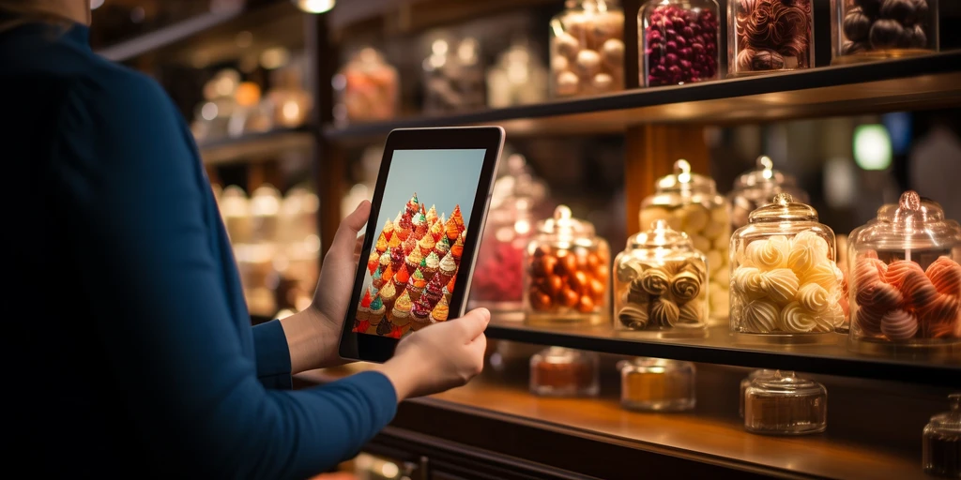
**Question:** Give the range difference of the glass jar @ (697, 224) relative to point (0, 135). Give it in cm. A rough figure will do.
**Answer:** Around 58 centimetres, I think.

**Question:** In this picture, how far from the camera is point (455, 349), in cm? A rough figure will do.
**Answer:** Somewhere near 110 centimetres.

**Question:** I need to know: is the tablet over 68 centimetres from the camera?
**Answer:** yep

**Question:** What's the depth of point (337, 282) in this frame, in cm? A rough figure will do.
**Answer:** Roughly 125 centimetres from the viewpoint.

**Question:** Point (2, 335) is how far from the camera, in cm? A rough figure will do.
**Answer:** Looks like 96 centimetres.

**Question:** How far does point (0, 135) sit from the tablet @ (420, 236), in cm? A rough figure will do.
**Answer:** Roughly 40 centimetres.

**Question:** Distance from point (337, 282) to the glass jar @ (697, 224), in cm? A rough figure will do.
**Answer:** Roughly 48 centimetres.

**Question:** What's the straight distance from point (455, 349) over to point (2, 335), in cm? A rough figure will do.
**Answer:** Best guess: 35 centimetres.

